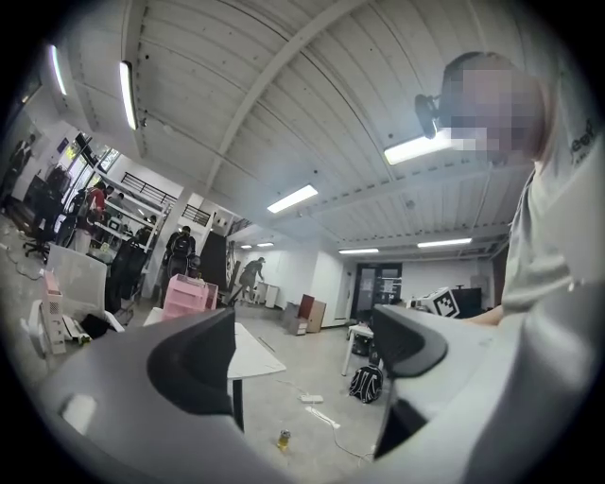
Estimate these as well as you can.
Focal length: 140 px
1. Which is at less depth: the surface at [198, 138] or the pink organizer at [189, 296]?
The pink organizer at [189, 296]
